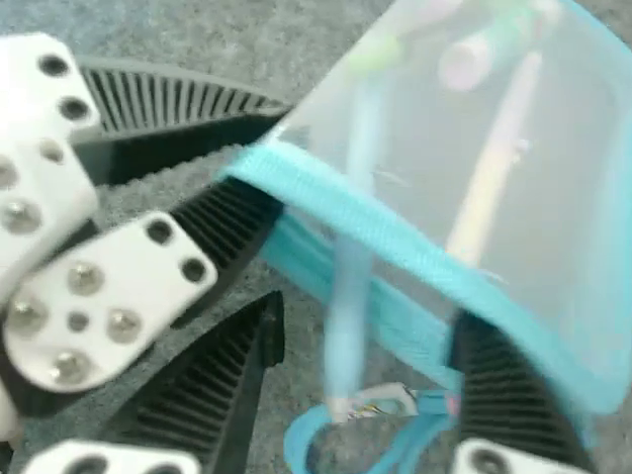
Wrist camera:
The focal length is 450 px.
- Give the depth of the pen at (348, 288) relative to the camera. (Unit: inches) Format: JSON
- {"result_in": 6.1}
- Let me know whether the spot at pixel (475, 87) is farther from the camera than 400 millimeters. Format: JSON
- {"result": false}
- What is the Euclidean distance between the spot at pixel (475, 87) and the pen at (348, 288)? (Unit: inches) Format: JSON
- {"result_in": 4.5}
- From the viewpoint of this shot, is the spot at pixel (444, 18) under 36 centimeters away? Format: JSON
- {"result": true}
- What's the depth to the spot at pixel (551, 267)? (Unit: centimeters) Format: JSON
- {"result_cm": 18.2}
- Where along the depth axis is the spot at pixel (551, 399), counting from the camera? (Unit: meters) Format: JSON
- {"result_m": 0.086}
